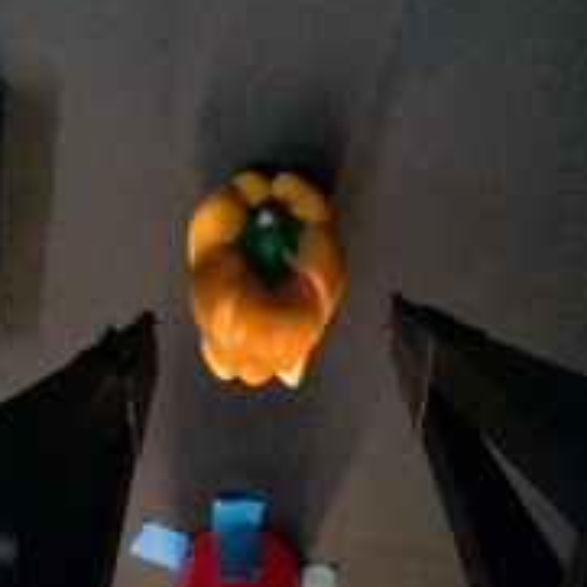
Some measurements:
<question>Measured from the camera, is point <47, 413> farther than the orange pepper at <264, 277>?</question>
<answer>no</answer>
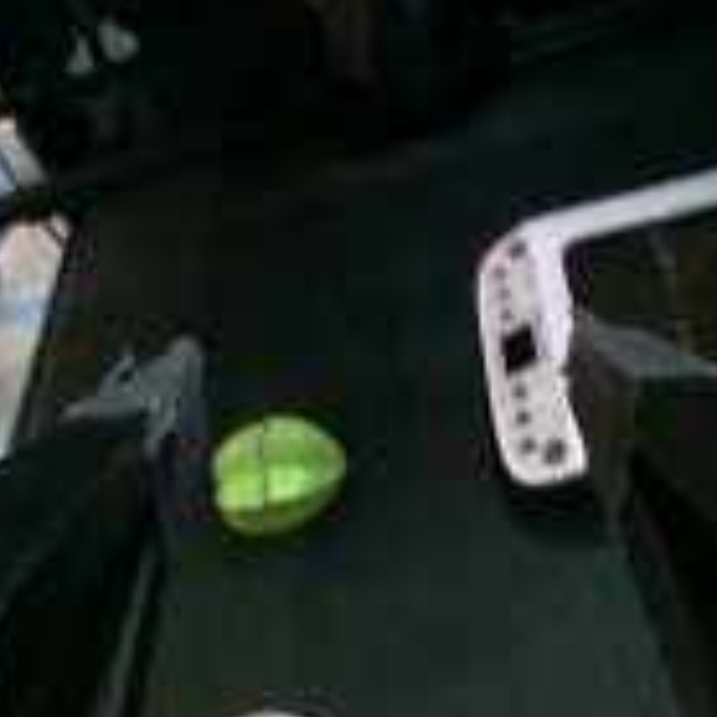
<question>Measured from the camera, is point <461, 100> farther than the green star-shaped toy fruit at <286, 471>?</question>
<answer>yes</answer>
